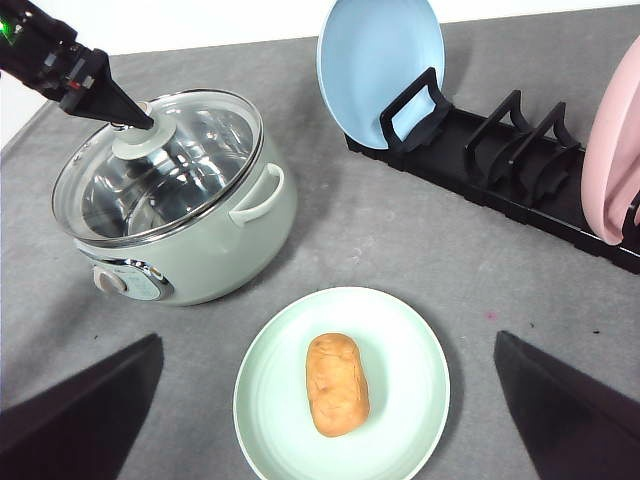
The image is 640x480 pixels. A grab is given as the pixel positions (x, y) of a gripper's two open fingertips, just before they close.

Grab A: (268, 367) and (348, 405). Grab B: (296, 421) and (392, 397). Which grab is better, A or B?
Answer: B

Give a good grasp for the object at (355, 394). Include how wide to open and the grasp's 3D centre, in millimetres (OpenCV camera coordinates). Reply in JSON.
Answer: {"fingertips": [[301, 392], [379, 378]], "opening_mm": 73, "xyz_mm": [10, 133, 411]}

